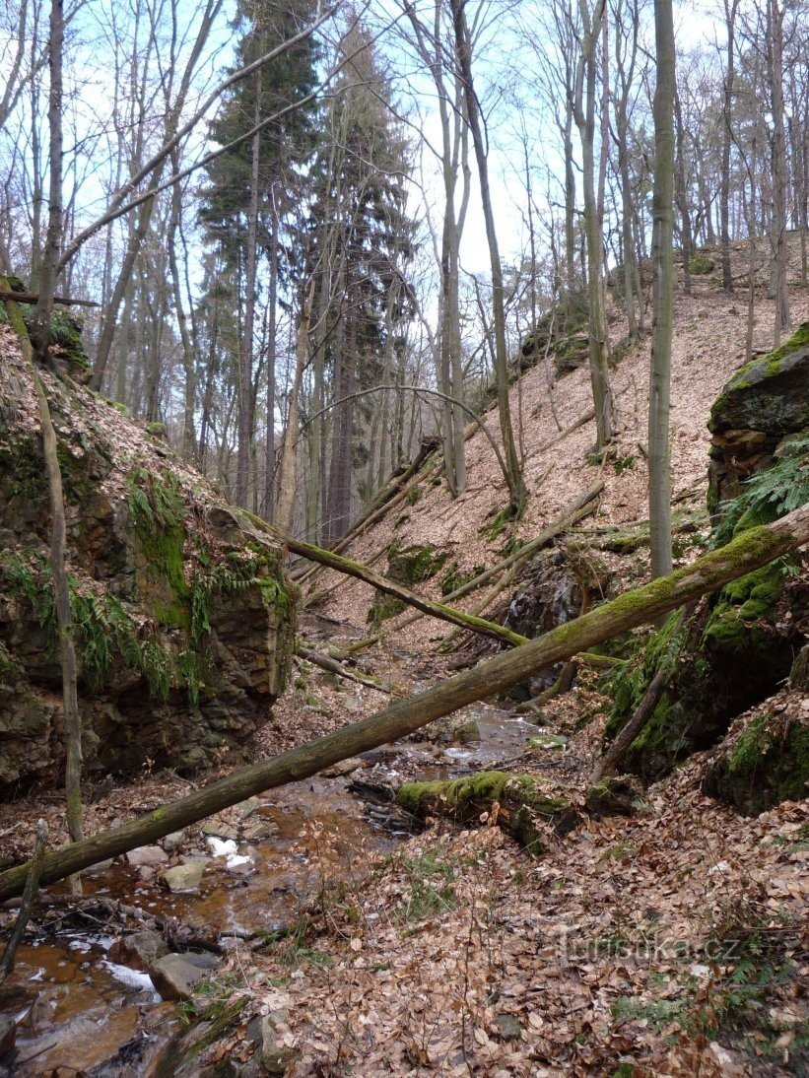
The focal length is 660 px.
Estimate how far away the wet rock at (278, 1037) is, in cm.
307.4
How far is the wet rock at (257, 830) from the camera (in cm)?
683.2
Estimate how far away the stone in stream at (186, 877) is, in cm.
573.0
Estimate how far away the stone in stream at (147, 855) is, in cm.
612.1
